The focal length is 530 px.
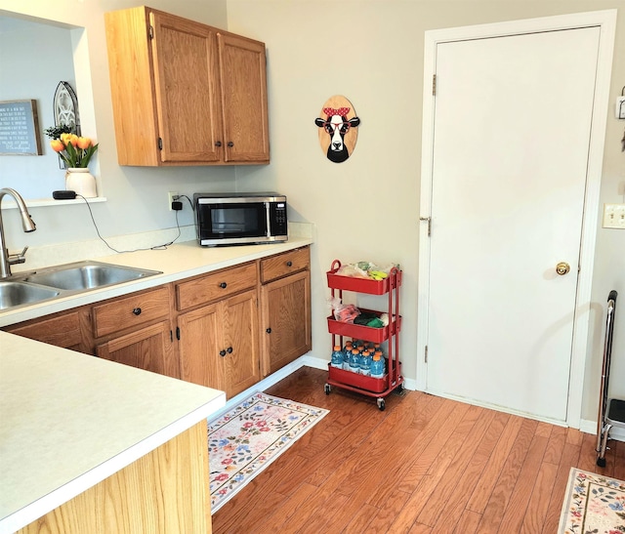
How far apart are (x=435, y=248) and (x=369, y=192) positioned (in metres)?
0.53

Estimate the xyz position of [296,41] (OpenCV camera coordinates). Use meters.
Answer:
(-0.10, -1.41, 3.32)

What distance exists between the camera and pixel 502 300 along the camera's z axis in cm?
292

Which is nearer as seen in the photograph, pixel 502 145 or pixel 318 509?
pixel 318 509

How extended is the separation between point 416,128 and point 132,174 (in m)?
1.63

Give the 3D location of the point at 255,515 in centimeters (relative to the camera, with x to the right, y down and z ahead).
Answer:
(-23, 102, 218)

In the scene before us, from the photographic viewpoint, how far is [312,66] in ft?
10.8

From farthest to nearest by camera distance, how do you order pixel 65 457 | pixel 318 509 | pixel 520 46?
pixel 520 46 → pixel 318 509 → pixel 65 457

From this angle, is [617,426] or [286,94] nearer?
[617,426]

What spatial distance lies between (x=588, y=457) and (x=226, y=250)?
2155 mm

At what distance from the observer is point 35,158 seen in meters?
3.87

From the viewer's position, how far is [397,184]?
3137mm

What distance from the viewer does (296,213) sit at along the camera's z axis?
3.58 metres

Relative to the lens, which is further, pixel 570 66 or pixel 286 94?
pixel 286 94

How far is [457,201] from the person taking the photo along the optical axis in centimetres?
295

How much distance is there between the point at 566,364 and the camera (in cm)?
280

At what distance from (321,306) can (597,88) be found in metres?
2.01

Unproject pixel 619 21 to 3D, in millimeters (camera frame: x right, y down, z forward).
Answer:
(1398, -1116, 2420)

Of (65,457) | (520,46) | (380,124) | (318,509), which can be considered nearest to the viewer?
(65,457)

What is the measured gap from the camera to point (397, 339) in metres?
3.26

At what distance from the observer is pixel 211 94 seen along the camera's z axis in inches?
119

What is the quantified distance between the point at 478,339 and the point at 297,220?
139 centimetres

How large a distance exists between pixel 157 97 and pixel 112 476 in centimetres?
216
